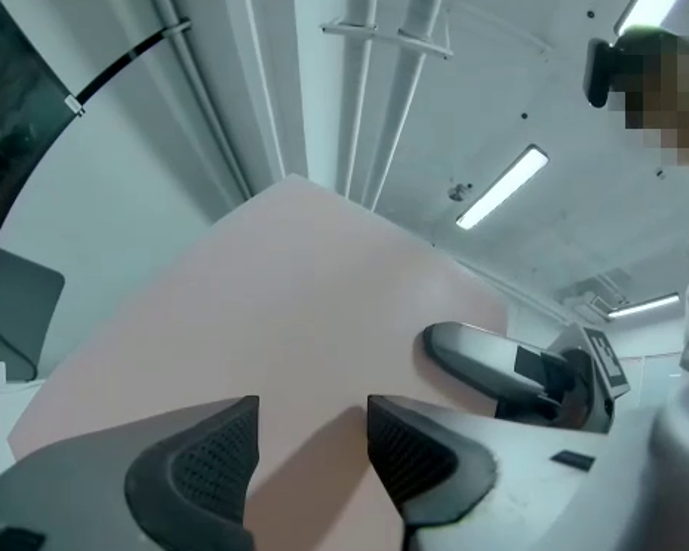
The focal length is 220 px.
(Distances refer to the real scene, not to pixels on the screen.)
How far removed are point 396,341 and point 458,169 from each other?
9.219ft

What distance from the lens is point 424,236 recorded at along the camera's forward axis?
135.05 inches

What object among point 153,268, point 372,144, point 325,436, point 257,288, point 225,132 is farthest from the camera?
point 372,144

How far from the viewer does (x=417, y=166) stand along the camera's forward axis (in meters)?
2.469

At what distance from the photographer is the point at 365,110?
89.2 cm

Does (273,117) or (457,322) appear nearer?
(457,322)

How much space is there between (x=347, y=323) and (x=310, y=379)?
0.039m

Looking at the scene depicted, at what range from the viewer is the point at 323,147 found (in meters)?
1.269

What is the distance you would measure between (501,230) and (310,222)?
337.6 centimetres

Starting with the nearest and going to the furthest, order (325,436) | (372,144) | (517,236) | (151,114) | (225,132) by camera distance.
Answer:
1. (325,436)
2. (151,114)
3. (225,132)
4. (372,144)
5. (517,236)

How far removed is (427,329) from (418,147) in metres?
2.660

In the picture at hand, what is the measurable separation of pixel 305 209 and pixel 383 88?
3.145 feet

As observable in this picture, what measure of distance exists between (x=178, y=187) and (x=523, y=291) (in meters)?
4.357

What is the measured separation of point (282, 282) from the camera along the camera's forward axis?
0.440ft

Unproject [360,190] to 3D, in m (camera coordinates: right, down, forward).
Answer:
(0.111, -0.549, 1.405)

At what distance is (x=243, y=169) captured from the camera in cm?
111.1

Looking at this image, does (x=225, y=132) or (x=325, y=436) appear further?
(x=225, y=132)

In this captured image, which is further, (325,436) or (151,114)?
(151,114)

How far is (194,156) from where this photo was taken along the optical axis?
0.767 meters

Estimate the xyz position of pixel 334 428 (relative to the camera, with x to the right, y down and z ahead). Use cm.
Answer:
(-0.4, 7.9, 10.0)

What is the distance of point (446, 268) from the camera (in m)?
0.161

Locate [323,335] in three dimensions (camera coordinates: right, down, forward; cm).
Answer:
(-1.1, 3.4, 12.4)

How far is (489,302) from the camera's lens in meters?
0.153
